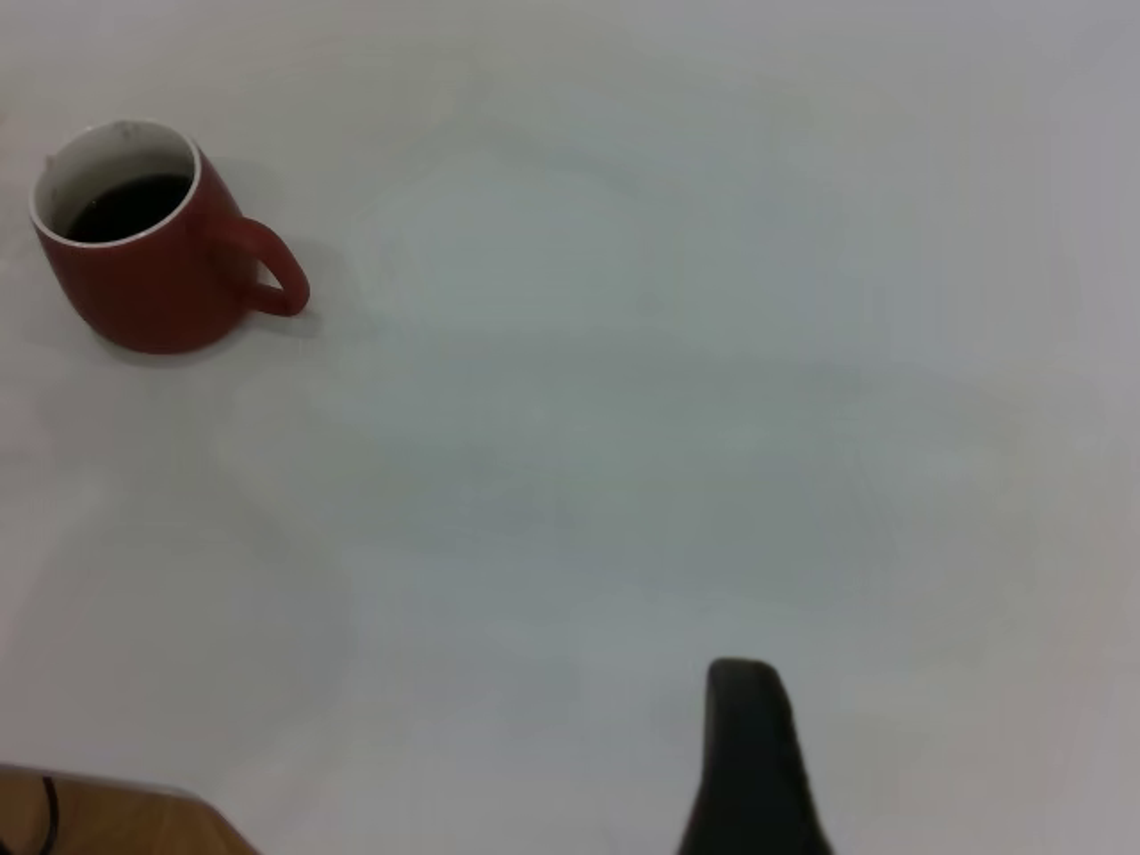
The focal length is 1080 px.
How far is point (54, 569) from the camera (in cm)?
51.6
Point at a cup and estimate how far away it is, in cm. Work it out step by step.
Location: (154, 287)
Endpoints: (82, 318), (227, 189)
Size in pixels = √((227 − 82)² + (318 − 189)²) = 194 px
True size ≈ 10.0 cm
Distance = focal length × true size ÷ size in pixels = 1080 × 10.0 ÷ 194 = 55.7 cm
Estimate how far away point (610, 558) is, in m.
0.520
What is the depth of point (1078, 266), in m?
0.610
